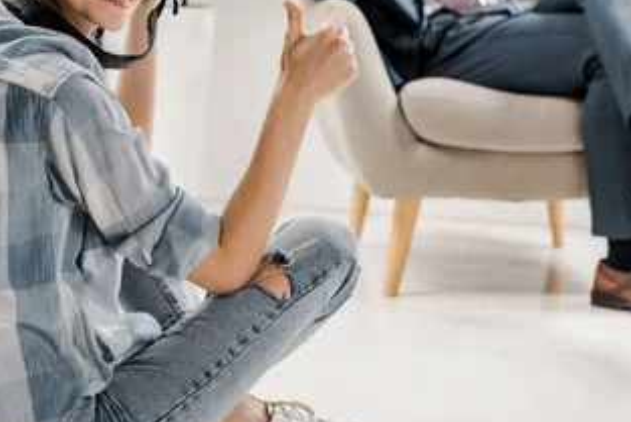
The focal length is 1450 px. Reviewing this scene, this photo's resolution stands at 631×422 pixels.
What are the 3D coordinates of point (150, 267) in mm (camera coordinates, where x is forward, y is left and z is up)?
(1412, 161, -55)

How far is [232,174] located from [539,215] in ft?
2.63

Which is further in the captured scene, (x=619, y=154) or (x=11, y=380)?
(x=619, y=154)

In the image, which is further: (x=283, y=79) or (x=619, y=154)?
(x=619, y=154)

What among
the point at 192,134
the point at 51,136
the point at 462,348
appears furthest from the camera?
the point at 192,134

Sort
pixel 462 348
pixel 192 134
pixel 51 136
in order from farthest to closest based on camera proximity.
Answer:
pixel 192 134 → pixel 462 348 → pixel 51 136

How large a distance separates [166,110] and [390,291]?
80 cm

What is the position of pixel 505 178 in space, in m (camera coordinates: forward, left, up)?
(2.73, -0.35, 0.06)

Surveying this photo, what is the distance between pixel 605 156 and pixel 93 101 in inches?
58.7

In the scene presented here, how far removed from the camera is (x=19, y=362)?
142 centimetres

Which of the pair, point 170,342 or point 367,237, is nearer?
point 170,342

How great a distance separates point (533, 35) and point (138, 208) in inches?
62.8

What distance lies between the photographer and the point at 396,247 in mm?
2814

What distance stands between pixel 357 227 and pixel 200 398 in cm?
168

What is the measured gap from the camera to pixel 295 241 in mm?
1608

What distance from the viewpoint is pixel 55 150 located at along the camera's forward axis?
4.51 feet

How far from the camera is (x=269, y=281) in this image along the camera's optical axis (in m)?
1.55

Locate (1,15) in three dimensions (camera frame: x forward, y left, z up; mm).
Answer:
(1470, 323, 201)

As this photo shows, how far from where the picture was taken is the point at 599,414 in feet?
6.94

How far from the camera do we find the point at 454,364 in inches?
92.5

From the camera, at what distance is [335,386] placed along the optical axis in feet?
7.26

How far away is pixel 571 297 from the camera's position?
9.24ft

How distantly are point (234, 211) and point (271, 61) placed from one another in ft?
7.51
